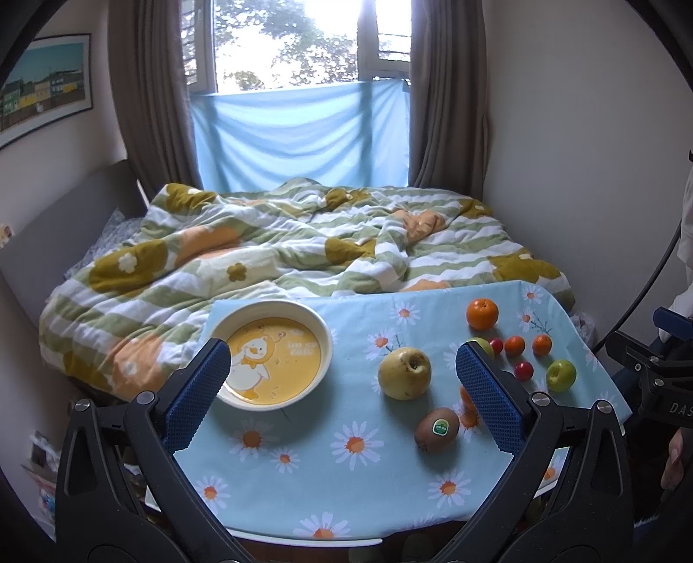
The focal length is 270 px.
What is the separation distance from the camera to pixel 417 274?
0.819 metres

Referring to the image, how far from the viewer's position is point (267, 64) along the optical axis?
1158 millimetres

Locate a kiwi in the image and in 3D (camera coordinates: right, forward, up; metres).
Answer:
(436, 429), at (0.105, 0.250, -0.188)

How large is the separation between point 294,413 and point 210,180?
1577mm

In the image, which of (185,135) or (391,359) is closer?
(391,359)

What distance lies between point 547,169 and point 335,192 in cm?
99.7

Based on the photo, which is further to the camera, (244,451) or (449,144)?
(449,144)

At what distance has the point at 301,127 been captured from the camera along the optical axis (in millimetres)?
1389

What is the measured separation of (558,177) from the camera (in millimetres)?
753

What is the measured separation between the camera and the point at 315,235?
0.926 m

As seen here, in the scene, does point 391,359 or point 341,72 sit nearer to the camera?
point 391,359

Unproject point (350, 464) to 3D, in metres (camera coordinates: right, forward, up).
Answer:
(0.007, 0.252, -0.236)

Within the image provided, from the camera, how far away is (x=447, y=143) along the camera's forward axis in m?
1.336

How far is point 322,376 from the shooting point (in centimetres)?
31.9

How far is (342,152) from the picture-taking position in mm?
1497

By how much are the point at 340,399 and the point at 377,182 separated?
1.489m

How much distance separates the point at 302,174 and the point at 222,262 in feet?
3.022

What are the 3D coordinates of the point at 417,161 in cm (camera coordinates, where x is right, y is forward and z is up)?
(42.2, 142.7, 60.1)

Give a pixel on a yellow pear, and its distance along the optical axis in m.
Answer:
[405, 373], 0.297 m
